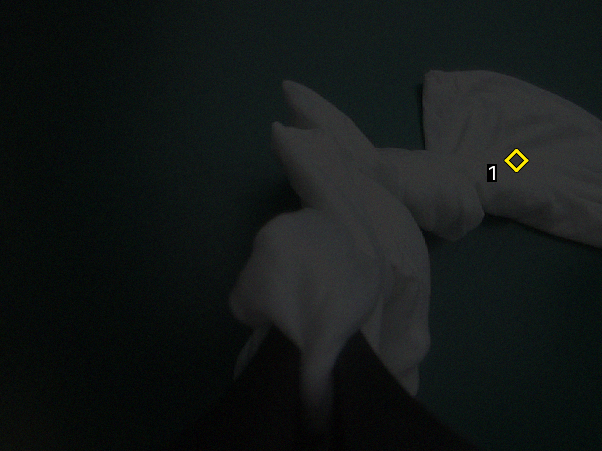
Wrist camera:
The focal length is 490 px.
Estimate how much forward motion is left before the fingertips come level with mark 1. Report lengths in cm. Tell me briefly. Close to 30.4 centimetres.
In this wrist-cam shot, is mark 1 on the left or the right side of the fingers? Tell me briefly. My answer: right.
